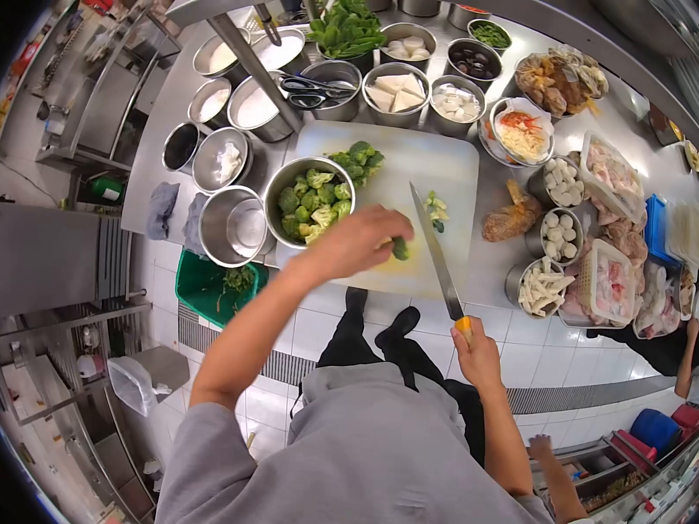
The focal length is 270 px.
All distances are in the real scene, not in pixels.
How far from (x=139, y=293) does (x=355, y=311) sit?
1.579 meters

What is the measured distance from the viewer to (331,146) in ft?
1.745

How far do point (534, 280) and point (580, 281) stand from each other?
14.2 cm

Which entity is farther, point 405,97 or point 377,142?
point 377,142

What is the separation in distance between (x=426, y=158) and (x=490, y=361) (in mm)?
412

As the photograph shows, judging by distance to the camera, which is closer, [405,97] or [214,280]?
[405,97]

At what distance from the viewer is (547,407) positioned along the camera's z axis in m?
1.210

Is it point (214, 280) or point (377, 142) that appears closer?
point (377, 142)

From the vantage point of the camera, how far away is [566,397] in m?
1.204

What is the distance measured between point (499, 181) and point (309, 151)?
43.6cm

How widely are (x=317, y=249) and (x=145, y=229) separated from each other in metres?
0.641

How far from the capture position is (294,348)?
1.406 m

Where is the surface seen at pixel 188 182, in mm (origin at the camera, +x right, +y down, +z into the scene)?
(-448, -214, 619)

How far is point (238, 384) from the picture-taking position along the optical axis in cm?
31.3

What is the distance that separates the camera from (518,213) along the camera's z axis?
0.463 metres

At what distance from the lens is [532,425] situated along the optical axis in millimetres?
1204

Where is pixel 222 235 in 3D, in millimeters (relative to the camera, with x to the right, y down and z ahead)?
(-295, -58, 569)

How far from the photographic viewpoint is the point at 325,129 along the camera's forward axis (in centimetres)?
53.7

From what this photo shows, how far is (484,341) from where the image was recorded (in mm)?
414

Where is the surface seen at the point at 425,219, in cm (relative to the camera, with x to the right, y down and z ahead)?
(14.8, -8.3, 50.4)

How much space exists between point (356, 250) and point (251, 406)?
65.12 inches
